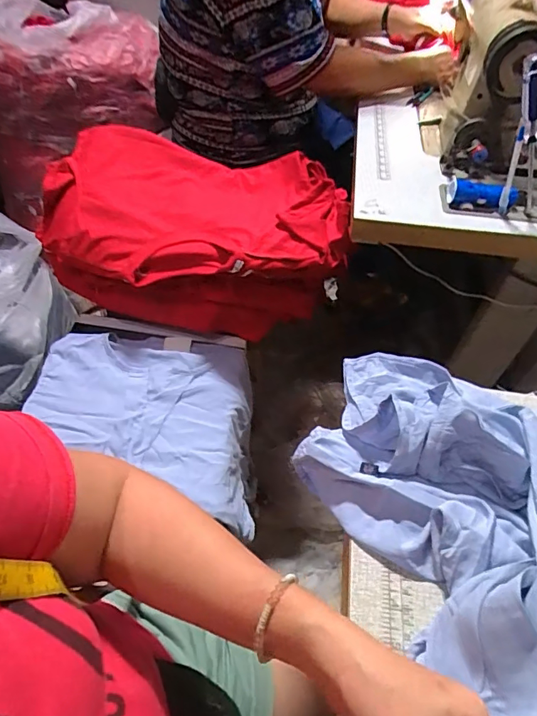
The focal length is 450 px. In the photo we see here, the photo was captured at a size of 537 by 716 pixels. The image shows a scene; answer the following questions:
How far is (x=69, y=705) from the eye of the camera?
0.223 meters

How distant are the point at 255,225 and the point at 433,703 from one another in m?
0.676

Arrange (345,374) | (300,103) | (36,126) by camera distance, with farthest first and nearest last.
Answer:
(36,126)
(300,103)
(345,374)

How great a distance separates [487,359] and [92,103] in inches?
43.71

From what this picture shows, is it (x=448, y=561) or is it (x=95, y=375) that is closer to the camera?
(x=448, y=561)

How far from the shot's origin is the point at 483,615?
29.2cm

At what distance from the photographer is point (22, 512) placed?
0.260 m

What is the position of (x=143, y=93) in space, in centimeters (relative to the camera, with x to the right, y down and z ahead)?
(-31.4, -66.4, 113.8)

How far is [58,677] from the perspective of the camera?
22.3 cm

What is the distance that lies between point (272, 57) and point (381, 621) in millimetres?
921

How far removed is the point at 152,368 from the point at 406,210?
0.496 m

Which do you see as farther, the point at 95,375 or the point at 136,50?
the point at 136,50

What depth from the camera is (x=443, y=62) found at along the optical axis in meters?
0.964

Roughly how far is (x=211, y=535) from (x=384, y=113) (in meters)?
0.881

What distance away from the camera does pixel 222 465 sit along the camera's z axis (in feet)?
2.307

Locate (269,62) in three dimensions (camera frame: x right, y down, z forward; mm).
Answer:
(2, -564, 864)

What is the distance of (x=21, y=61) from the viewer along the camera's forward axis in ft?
3.441

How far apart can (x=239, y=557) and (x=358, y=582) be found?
100 millimetres

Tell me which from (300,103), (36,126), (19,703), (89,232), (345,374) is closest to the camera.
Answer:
(19,703)

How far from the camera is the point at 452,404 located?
0.383 meters

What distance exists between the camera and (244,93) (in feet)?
3.183

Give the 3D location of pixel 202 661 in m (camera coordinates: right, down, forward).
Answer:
(-0.064, 0.296, 0.443)

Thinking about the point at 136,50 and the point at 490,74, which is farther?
the point at 136,50
